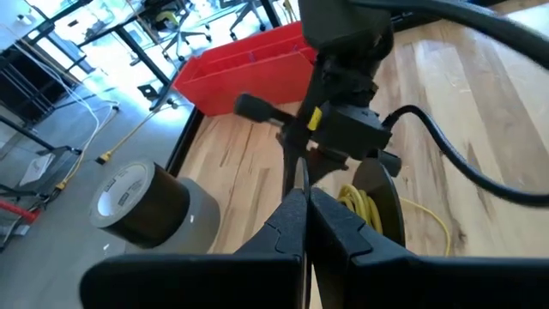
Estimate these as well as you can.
Operator: Along the viewing direction, how far away is the spot at (154, 212)?
[A] 0.50 m
[B] 0.35 m
Robot: [B] 0.35 m
Operator: Given the spot at (245, 27) and the spot at (180, 201), return the one closer to the camera.
[A] the spot at (180, 201)
[B] the spot at (245, 27)
Robot: [A] the spot at (180, 201)
Operator: Which sits further from the lens, the spot at (93, 120) or the spot at (87, 36)?
[A] the spot at (87, 36)
[B] the spot at (93, 120)
Robot: [B] the spot at (93, 120)
Operator: Which one is closer to the lens, the spot at (531, 130) or the spot at (134, 141), in this image?
[A] the spot at (531, 130)
[B] the spot at (134, 141)
Robot: [A] the spot at (531, 130)
Operator: Give me the direct distance from the spot at (134, 141) to the spot at (154, 212).
[A] 4.79 m
[B] 2.50 m
Robot: [B] 2.50 m
Operator: How much distance lies between the spot at (87, 36) and the spot at (93, 120), point to point?
[A] 0.15 m
[B] 1.30 m
[C] 0.31 m
[D] 0.63 m
Robot: [B] 1.30 m
